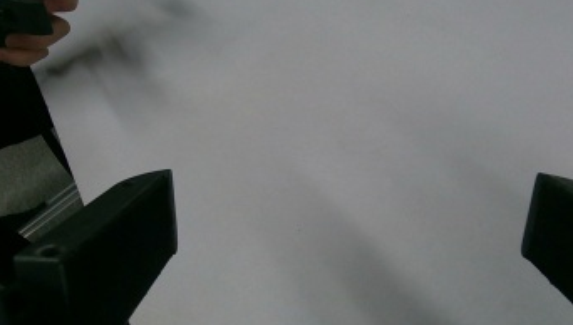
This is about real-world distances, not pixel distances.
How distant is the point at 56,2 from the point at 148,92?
0.11 meters

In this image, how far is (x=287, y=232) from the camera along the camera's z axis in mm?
196

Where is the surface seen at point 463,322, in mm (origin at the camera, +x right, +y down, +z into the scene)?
(72, 65, 144)

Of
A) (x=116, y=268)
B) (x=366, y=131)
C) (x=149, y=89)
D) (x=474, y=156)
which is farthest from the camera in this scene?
(x=149, y=89)

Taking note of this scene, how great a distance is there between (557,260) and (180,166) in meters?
0.22

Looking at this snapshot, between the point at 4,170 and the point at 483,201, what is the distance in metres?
1.93

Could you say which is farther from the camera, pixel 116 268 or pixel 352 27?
pixel 352 27

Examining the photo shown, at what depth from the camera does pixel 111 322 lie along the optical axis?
71 mm

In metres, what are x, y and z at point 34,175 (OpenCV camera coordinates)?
(-1.004, 0.049, 1.518)

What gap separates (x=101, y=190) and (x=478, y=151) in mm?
247

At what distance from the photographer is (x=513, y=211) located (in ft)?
0.52

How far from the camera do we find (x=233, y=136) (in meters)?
0.25

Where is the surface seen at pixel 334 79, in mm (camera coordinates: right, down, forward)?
(33, -56, 245)

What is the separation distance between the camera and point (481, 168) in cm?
17.5

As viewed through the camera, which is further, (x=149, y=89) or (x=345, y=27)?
(x=149, y=89)

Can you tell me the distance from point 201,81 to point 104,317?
0.25 metres

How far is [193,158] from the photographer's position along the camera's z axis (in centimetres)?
25.2

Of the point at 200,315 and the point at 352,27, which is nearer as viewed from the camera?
the point at 200,315

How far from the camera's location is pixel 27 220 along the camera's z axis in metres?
1.39

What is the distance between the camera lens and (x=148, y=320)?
0.20 meters

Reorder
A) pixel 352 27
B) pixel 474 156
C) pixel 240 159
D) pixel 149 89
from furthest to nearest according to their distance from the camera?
pixel 149 89
pixel 352 27
pixel 240 159
pixel 474 156

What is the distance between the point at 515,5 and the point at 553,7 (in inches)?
0.85

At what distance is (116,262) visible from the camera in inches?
2.82
